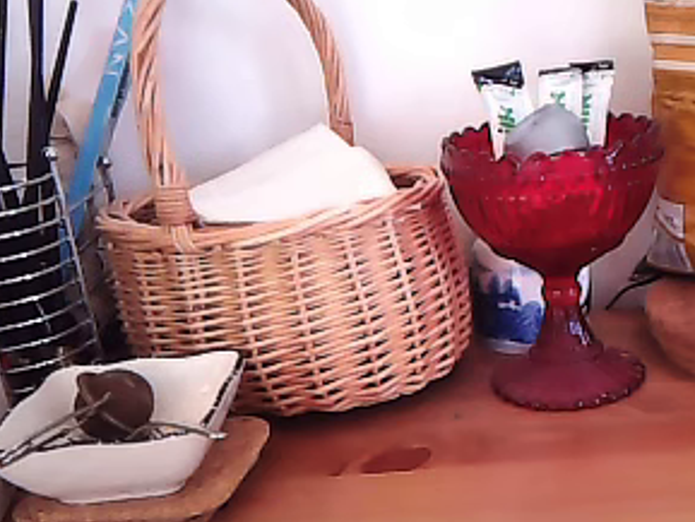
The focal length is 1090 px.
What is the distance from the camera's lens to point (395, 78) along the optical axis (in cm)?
73.2

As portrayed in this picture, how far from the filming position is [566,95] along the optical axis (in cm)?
61.1

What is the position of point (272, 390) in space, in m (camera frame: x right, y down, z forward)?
(-0.041, 0.073, 0.618)

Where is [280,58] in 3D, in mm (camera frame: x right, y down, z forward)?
(-43, -134, 755)

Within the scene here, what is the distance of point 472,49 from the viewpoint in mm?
717

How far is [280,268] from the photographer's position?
0.596 m

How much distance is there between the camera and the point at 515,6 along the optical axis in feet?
2.309

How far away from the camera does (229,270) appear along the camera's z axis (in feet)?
1.961

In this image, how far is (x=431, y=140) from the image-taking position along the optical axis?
0.742 meters

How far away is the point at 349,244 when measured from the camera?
603mm

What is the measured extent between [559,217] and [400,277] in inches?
3.81

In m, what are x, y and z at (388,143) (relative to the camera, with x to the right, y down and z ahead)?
(0.028, -0.080, 0.747)

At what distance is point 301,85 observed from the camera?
758mm
